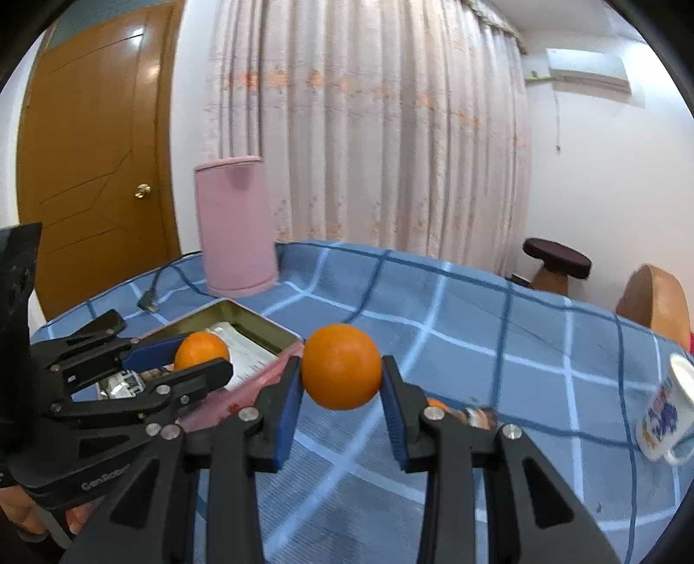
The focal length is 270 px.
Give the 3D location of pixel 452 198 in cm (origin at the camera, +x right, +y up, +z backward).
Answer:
(70.5, 61.2, -146.9)

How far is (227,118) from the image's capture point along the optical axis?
76.9 centimetres

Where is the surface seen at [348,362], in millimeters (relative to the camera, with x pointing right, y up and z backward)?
(4, -26, -102)

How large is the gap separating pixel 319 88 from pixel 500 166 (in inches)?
60.65

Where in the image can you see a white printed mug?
[664,417]

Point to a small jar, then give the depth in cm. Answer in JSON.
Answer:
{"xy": [477, 417], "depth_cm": 17.6}

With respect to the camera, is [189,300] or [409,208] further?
[409,208]

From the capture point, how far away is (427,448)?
67 mm

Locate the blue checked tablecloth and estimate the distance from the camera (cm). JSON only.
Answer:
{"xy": [499, 330], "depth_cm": 31.0}

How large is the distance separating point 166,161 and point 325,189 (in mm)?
721

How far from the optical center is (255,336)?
316 millimetres

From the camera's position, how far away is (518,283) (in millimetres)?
2198

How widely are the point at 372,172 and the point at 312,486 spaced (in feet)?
4.172

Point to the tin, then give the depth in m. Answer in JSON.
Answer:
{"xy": [260, 323], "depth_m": 0.292}

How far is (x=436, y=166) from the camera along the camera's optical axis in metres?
1.290

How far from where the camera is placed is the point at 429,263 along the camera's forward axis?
0.398 m

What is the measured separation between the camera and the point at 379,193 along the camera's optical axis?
4.011 feet

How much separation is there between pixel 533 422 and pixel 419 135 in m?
1.385

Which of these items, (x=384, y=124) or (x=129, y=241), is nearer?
(x=129, y=241)

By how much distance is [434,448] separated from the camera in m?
0.067

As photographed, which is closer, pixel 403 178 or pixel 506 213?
pixel 403 178
